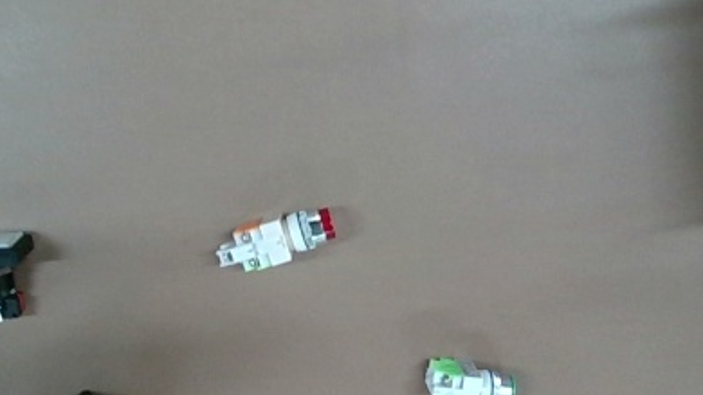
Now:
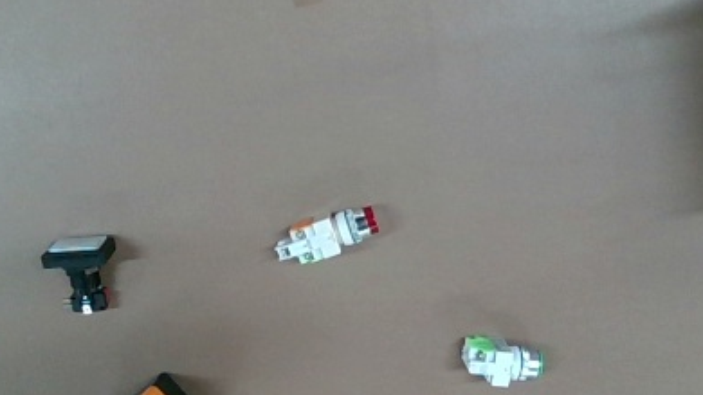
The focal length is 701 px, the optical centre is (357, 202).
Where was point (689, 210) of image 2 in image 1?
[681, 224]
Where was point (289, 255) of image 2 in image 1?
[232, 260]
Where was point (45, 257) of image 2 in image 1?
out of view
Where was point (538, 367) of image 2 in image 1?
[510, 394]
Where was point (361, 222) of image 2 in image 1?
[316, 226]
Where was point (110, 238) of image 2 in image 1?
[27, 236]
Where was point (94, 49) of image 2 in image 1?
[14, 16]
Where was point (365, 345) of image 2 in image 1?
[316, 365]
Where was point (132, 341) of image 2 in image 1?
[49, 355]
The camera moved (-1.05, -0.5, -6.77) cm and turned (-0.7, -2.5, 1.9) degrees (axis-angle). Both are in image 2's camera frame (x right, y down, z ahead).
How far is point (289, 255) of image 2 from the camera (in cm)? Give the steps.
Match in image 1: (232, 260)
Lens distortion: small
Without the rotation = (232, 260) rotated by (0.7, 2.5, -1.9) degrees = (265, 255)
Parallax in x = 265 - 289 = -24 px
Pixels from centre = 265 - 357 = -92 px
Depth = (focal length * move right - pixels from centre * move ahead) / parallax = (701 * (-1.05) - (-92) * (-6.77)) / (-24) = (-736.05 - 622.84) / (-24) = -1358.89 / (-24) = 56.6 cm
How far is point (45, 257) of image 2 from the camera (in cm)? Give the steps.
Match in image 1: out of view, so can't triangulate
Depth by eye ≈ 55.2 cm
